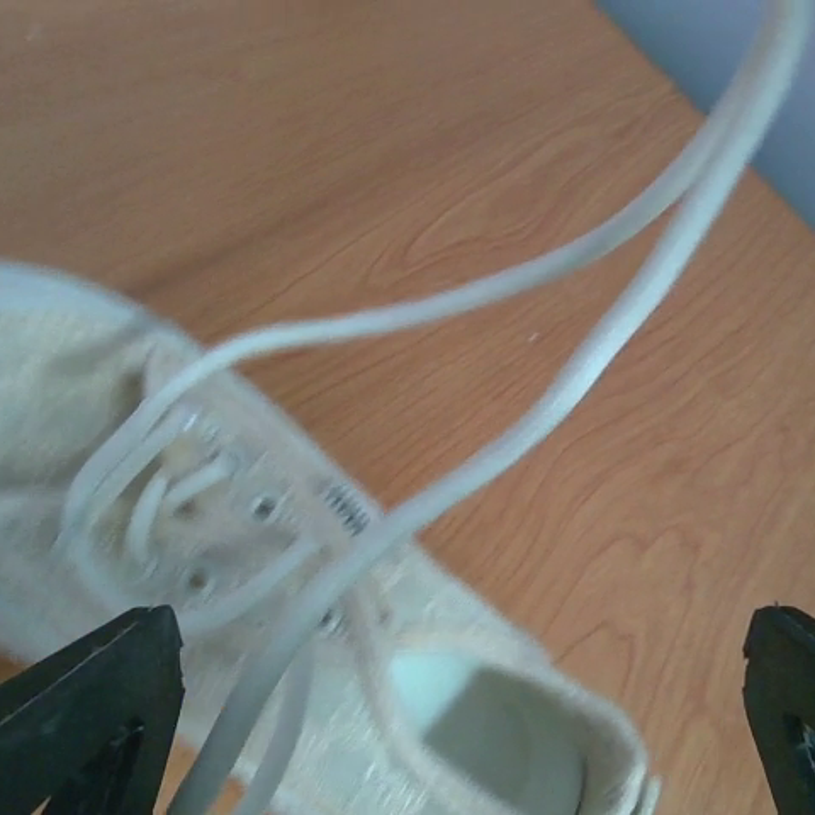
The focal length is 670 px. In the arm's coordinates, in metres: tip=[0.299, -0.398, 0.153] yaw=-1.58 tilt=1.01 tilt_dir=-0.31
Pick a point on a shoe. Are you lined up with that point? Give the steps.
Shoe: pixel (437, 712)
Where the gripper would land, going straight down: (330, 700)
Offset right in the picture ≈ 0.037 m
Offset up in the picture ≈ 0.000 m
Picture right, in the arm's axes = (cos(yaw), sin(yaw)) = (cos(-1.58), sin(-1.58)) = (-0.009, -1.000)
Picture up, in the arm's axes = (-sin(yaw), cos(yaw)) = (1.000, -0.009)
Move = offset right × picture right + offset up × picture up = 0.037 × (-0.009, -1.000) + 0.000 × (1.000, -0.009) = (0.000, -0.037) m
Goal = tip + move = (0.299, -0.398) + (0.000, -0.037) = (0.299, -0.435) m
Length of the move = √(0.000² + (-0.037)²) = 0.037 m
Lined up (within 0.02 m)? 0.037 ≥ 0.02, so no
